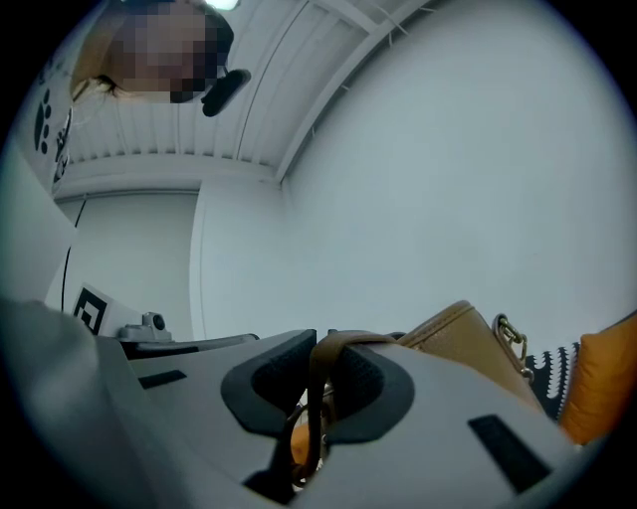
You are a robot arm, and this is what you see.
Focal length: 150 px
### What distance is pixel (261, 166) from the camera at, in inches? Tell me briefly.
Seen from the camera, pixel (261, 166) lies at a depth of 71.1 inches.

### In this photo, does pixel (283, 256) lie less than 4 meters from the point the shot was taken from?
yes

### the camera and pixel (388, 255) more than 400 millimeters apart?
yes

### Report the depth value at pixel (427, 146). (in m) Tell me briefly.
Pixel (427, 146) sits 0.574 meters from the camera.

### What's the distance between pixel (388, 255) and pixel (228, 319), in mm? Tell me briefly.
A string stretched from pixel (388, 255) to pixel (228, 319) would measure 1396 millimeters.

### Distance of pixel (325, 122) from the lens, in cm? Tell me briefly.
From the lens, pixel (325, 122) is about 126.8 centimeters away.

